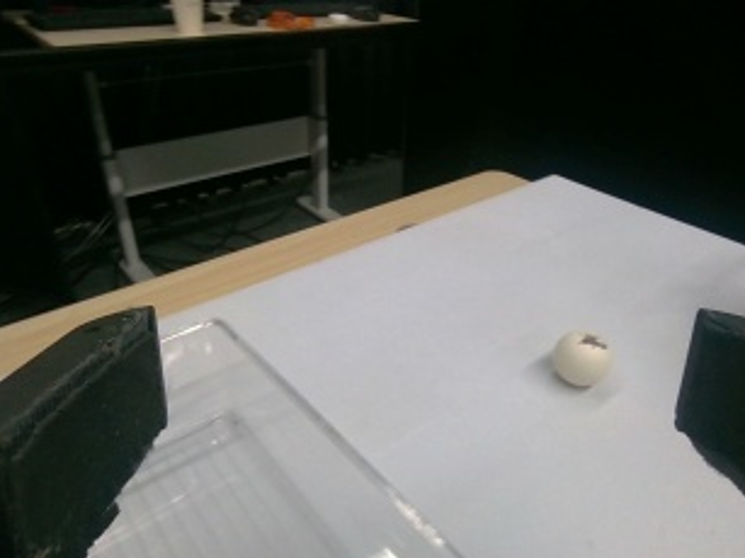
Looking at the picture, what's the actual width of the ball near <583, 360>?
Looks like 4.1cm.
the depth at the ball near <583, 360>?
It's roughly 36.5cm from the lens.
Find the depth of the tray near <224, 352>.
Roughly 32.6cm from the viewpoint.
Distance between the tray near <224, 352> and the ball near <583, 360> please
It comes to 24.1cm.
